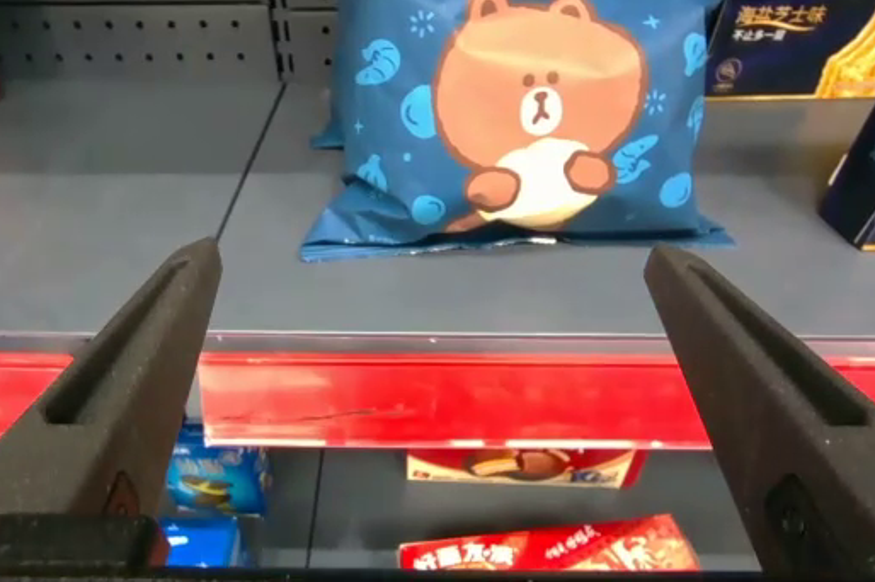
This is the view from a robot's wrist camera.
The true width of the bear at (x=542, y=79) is 0.093 meters.
